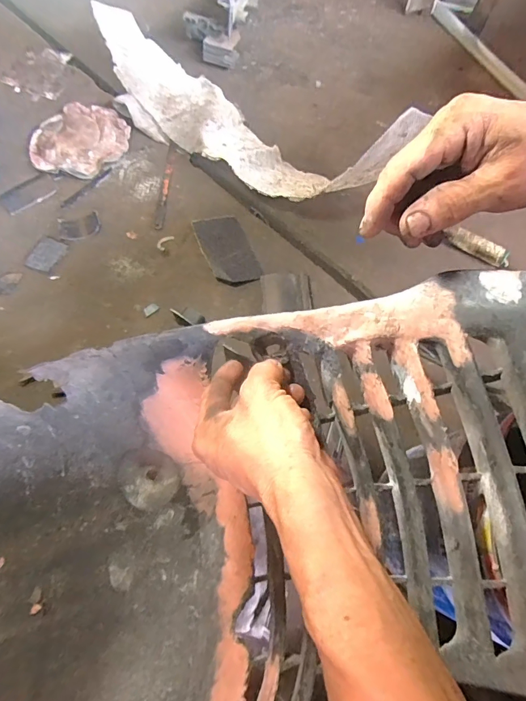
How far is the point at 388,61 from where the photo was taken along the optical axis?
0.771 meters

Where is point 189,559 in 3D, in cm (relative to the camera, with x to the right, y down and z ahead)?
(-6.7, 19.1, 36.8)

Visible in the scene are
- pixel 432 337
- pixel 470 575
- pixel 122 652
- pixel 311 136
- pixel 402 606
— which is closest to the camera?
pixel 402 606

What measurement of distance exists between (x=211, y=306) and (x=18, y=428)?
266mm

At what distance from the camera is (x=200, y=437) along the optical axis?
26.6cm

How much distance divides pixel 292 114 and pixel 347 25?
328mm

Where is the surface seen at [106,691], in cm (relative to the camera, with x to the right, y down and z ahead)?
(-13.6, 29.8, 35.1)

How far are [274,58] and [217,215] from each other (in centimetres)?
39.9

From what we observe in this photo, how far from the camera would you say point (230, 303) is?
54.6 centimetres

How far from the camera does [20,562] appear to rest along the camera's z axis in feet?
1.328

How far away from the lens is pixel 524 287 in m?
0.235

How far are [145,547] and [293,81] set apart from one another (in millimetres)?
788

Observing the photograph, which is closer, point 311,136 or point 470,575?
point 470,575

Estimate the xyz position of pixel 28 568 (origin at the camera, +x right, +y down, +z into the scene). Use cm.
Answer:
(-23.5, 21.8, 40.4)

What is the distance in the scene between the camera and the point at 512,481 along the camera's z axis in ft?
0.748

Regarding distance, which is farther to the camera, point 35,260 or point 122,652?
point 35,260

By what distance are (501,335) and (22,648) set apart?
0.490 metres

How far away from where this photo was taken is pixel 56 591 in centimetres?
39.6

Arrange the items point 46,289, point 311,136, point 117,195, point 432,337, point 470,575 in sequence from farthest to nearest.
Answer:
point 311,136, point 117,195, point 46,289, point 432,337, point 470,575

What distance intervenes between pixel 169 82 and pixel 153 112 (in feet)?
0.247

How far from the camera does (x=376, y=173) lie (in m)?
0.546

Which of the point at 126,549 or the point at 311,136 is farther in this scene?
the point at 311,136

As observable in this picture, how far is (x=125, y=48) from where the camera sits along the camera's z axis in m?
0.700
